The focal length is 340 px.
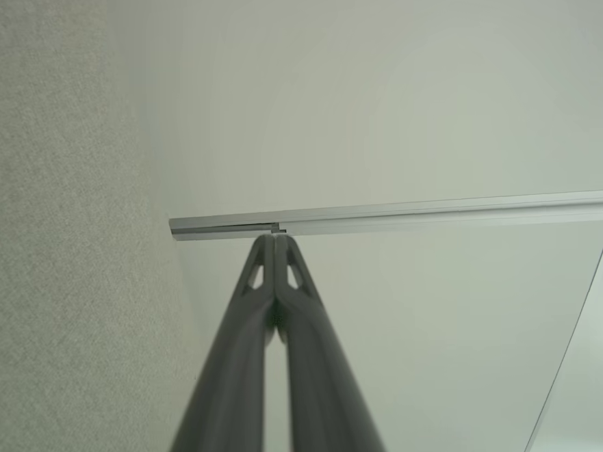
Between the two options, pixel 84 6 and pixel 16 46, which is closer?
pixel 16 46

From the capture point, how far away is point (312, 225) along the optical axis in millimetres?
734

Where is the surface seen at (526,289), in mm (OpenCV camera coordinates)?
(523, 149, 800)

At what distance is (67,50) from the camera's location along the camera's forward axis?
22.7 centimetres

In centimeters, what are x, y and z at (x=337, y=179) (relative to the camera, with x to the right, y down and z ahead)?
(7.4, -9.5, 69.5)

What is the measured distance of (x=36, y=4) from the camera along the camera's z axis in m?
0.199

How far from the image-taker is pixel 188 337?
0.427m

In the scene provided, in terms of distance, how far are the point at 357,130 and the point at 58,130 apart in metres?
0.528

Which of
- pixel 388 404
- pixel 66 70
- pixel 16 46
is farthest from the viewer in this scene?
pixel 388 404

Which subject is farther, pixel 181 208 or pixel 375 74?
pixel 181 208

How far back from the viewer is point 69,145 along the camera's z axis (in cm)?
22.4

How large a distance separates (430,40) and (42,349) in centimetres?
67.4

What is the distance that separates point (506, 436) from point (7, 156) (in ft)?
4.467

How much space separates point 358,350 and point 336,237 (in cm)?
34.6

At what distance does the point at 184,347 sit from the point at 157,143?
0.425 meters

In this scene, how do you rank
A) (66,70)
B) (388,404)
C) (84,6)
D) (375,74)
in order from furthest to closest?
(388,404)
(375,74)
(84,6)
(66,70)

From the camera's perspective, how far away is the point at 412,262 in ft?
2.569

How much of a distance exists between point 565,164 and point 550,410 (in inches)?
27.85

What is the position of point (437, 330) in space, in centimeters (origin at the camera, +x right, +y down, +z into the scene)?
(34.2, 26.7, 86.8)

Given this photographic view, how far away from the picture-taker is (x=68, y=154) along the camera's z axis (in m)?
0.221

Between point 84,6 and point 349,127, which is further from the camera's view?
point 349,127

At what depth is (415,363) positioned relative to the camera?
92.3 cm

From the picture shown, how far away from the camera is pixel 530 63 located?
23.66 inches
